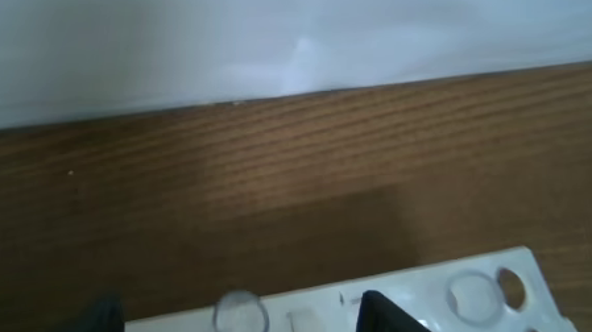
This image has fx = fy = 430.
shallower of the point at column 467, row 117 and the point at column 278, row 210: point at column 278, row 210
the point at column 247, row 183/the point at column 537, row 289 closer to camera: point at column 537, row 289
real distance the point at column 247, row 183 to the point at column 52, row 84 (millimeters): 132
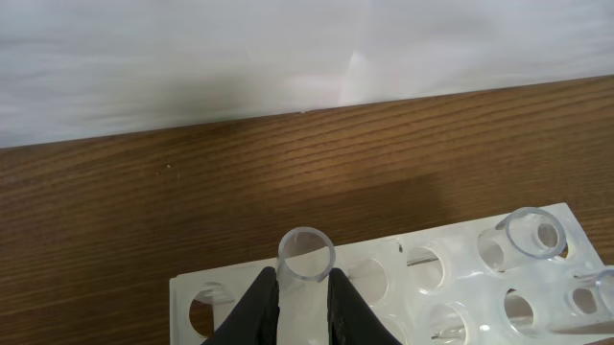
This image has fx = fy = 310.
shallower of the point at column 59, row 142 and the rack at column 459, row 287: rack at column 459, row 287
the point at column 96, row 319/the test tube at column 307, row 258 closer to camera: test tube at column 307, row 258
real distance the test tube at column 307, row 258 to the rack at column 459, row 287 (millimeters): 64
